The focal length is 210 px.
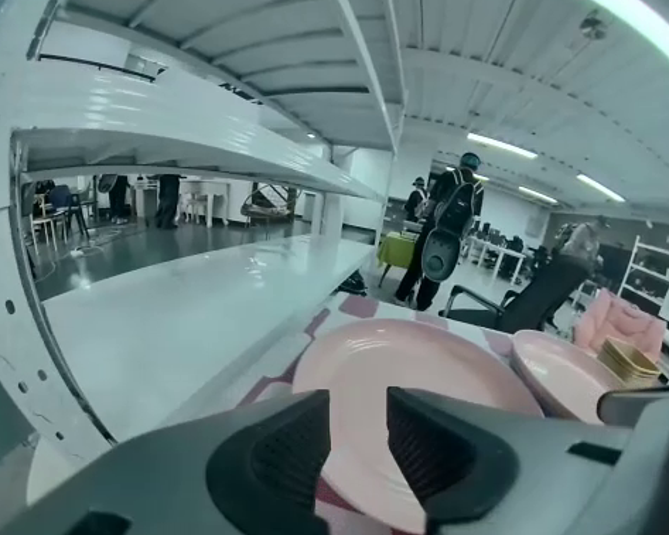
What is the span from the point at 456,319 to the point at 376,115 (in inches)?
46.12

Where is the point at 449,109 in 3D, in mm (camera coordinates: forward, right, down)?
(2873, 1833, -2712)

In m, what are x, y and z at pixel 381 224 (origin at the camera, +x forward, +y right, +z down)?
(1.873, 0.413, -0.393)

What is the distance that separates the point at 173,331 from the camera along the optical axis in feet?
1.237

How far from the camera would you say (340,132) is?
139.6 centimetres

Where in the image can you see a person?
(444, 222)

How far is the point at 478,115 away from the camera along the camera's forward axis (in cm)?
267.4

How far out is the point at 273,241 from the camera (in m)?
1.357

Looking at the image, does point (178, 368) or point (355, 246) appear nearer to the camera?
point (178, 368)

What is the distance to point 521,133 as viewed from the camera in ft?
8.430

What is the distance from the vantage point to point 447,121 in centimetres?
327.3

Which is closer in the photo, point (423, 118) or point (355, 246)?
point (355, 246)

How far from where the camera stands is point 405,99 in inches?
55.66

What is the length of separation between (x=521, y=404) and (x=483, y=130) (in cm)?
477.4

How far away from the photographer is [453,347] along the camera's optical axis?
25.0 centimetres

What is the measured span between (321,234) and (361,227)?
359.1 cm

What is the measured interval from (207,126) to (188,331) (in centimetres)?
37.8

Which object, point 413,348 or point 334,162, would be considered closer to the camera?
point 413,348
